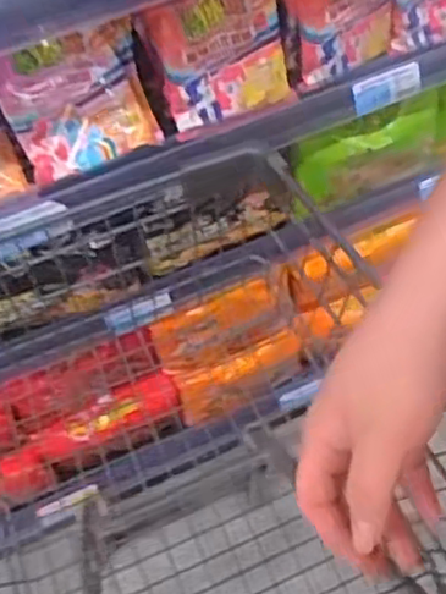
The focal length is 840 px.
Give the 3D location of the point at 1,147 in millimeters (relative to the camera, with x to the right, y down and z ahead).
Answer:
(-203, -139, 776)

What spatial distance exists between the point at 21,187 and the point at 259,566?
17.45 inches

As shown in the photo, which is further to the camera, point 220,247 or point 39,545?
point 39,545

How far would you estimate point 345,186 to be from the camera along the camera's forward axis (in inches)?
38.47

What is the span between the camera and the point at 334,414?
0.420 meters

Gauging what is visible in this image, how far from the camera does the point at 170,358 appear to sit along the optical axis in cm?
108.7

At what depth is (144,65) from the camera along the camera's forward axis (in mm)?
823

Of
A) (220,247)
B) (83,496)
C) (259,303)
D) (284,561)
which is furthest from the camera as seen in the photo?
(83,496)

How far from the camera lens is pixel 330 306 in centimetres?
116.2

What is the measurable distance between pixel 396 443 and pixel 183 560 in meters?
0.515

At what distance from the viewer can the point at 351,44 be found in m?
0.804

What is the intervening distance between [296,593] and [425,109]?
1.760 ft

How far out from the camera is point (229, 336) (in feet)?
3.646

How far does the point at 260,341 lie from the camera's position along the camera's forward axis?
1162 mm

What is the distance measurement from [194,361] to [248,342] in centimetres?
8.1

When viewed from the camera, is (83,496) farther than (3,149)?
Yes

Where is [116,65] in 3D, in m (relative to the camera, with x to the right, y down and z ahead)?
(-0.097, -0.213, 0.765)

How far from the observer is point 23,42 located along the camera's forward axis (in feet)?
2.052

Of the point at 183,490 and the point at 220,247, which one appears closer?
the point at 220,247

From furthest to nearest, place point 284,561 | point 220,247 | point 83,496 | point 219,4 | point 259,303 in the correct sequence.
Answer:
point 83,496 → point 259,303 → point 220,247 → point 284,561 → point 219,4

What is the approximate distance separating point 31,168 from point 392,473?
520 millimetres

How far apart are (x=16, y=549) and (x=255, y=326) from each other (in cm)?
47.7

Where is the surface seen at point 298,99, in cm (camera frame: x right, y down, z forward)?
(7.6, -19.8, 82.7)
